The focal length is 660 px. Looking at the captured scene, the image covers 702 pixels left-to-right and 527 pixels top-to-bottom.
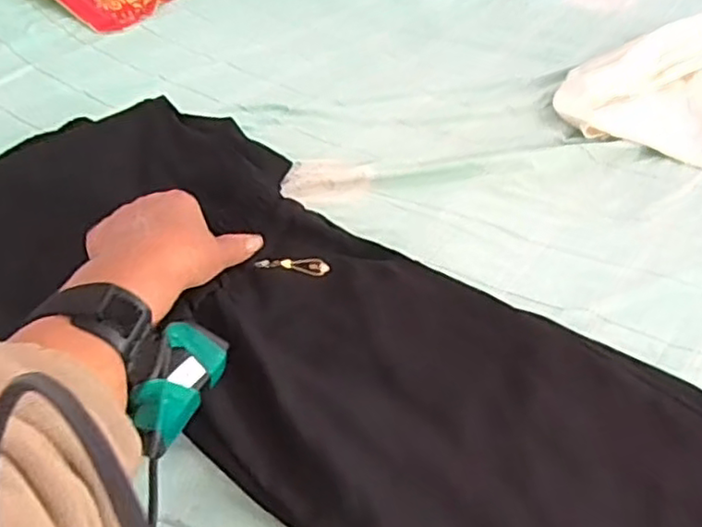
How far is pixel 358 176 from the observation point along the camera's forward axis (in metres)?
0.623

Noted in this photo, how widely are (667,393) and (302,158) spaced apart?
38.4 cm

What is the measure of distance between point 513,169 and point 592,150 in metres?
0.083

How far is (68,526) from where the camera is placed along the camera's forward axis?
0.267m

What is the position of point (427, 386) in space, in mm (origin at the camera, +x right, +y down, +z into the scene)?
(53, 83, 453)

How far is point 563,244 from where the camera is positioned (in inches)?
22.32

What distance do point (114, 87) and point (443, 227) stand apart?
0.417 metres

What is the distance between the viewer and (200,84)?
2.433 ft

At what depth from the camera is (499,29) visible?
2.757 feet

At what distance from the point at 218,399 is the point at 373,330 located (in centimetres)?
12.0

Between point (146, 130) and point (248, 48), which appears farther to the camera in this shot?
point (248, 48)

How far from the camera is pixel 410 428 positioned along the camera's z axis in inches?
16.85

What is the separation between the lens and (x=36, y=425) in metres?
0.272

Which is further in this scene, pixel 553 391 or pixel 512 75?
pixel 512 75

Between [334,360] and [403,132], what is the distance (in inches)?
12.13

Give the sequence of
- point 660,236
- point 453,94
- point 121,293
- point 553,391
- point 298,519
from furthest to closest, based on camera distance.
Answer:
point 453,94
point 660,236
point 553,391
point 298,519
point 121,293

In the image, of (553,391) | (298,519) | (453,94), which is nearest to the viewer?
(298,519)

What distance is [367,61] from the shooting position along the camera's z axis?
0.806 m

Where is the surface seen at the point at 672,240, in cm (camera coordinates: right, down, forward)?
(27.7, -2.0, 55.7)

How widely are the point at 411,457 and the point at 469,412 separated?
0.053 metres

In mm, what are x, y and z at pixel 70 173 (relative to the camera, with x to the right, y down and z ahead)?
(-248, -80, 588)

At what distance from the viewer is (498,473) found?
1.342 feet

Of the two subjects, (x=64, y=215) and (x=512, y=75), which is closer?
(x=64, y=215)
